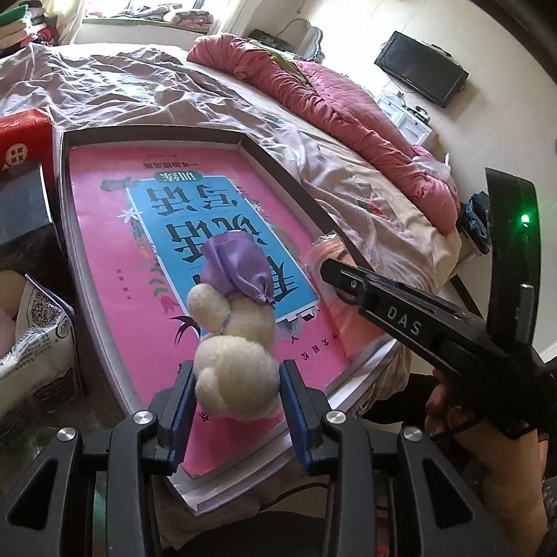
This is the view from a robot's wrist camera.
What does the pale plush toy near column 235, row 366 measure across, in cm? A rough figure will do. Looks like 4 cm.
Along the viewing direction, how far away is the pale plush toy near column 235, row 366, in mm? Estimated at 103 mm.
